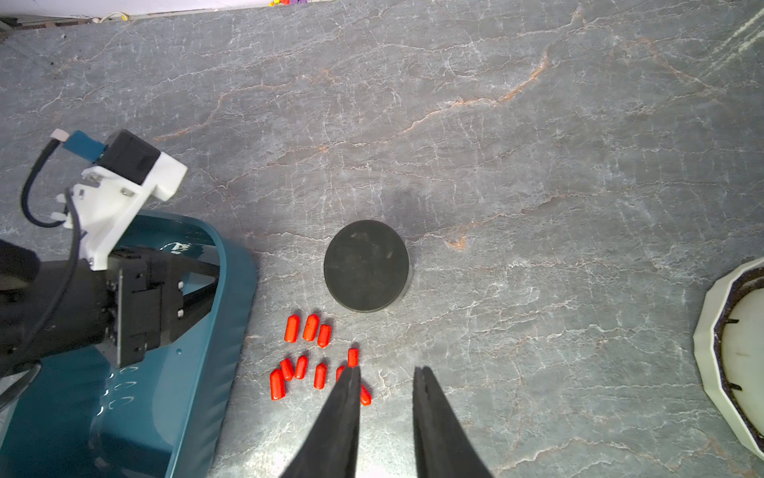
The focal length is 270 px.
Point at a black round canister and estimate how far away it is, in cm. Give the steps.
Pixel: (366, 271)
Opposite edges: (351, 222), (380, 309)
Span in pixels = √((380 - 351)² + (309 - 222)²) = 92 px
True span ≈ 6.8 cm
Distance from the camera = focal length · true span / span in pixels = 270 · 6.8 / 92 = 20.0 cm
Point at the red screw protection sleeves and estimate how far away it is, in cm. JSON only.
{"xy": [320, 377], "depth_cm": 24.7}
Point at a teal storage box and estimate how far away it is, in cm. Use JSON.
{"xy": [166, 414], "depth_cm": 26.4}
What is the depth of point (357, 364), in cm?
24.8
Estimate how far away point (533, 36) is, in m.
0.305
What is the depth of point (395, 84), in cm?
31.5
